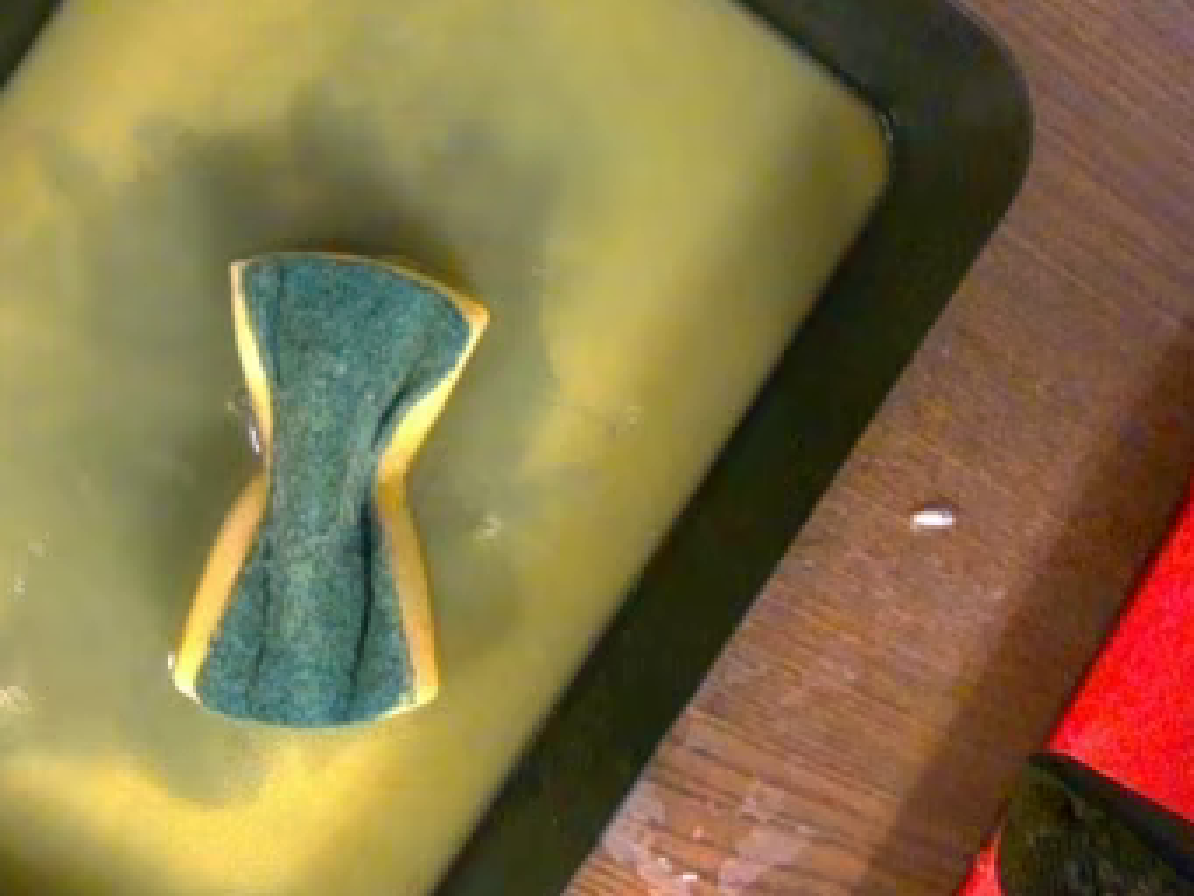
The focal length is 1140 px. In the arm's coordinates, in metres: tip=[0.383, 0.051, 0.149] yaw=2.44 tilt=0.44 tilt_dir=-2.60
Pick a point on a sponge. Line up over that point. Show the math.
Sponge: pixel (302, 652)
Spot straight below the gripper: (347, 568)
Gap right in the image ≈ -0.008 m
Gap up in the image ≈ -0.016 m
Image right, in the arm's axes = (cos(yaw), sin(yaw)) = (cos(2.44), sin(2.44)) = (-0.764, 0.645)
Image up, in the arm's axes = (-sin(yaw), cos(yaw)) = (-0.645, -0.764)
Move = gap right * image right + gap up * image up = -0.008 * (-0.764, 0.645) + (-0.016) * (-0.645, -0.764) = (0.016, 0.007) m
Goal = tip + move = (0.383, 0.051) + (0.016, 0.007) = (0.399, 0.058) m
Length of the move = sqrt(0.016^2 + 0.007^2) = 0.017 m
Lined up before moving (within 0.02 m)? 0.017 < 0.02, so yes
